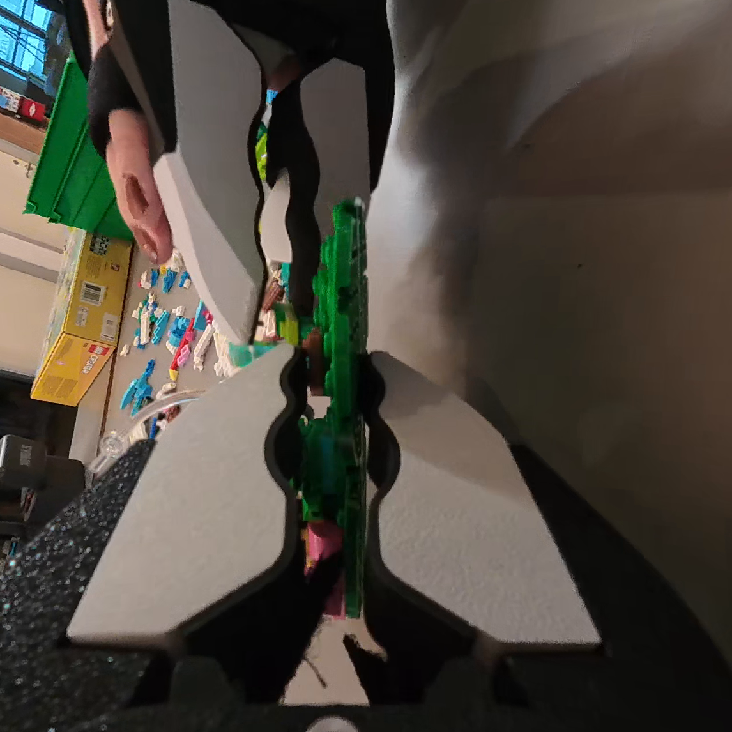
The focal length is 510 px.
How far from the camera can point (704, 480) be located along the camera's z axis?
113 mm

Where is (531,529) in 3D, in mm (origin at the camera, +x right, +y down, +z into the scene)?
(25, 25, 79)

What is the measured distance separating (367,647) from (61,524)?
0.127 metres

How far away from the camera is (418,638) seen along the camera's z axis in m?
0.069

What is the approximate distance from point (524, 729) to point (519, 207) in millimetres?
154

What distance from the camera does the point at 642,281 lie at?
5.34 inches

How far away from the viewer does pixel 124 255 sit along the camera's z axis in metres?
0.663

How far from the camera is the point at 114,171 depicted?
0.510 ft

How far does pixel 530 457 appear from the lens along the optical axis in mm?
93

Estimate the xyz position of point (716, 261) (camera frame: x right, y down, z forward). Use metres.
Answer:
(0.078, -0.023, 0.124)

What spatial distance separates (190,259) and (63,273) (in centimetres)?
65.5

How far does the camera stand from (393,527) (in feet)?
0.253

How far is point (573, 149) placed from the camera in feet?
0.536

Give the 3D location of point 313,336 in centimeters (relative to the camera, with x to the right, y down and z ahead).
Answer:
(-1.4, -0.7, 12.8)

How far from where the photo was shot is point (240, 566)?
69 millimetres
